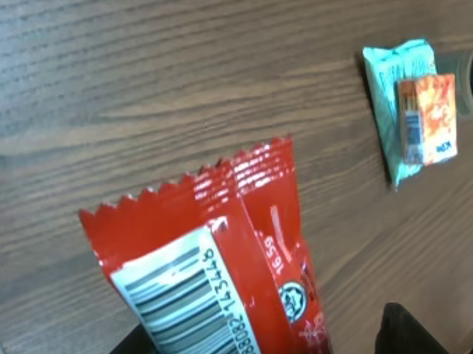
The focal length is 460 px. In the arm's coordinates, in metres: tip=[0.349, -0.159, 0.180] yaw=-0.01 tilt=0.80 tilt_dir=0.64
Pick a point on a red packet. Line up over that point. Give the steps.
Red packet: at (230, 286)
Where the gripper would land: (268, 328)
Error right in the picture: about -0.017 m
Error up in the picture: about 0.014 m
Picture right, in the arm's axes = (cos(yaw), sin(yaw)) = (cos(-0.01), sin(-0.01)) = (1.000, -0.010)
Picture up, in the arm's axes = (-sin(yaw), cos(yaw)) = (0.010, 1.000)
Move = error right * picture right + error up * picture up = -0.017 * (1.000, -0.010) + 0.014 * (0.010, 1.000) = (-0.017, 0.014) m
Goal = tip + move = (0.349, -0.159) + (-0.017, 0.014) = (0.332, -0.145) m
Distance to move = sqrt((-0.017)^2 + 0.014^2) = 0.022 m
Lined up to begin with (within 0.02 m)? 0.022 >= 0.02, so no
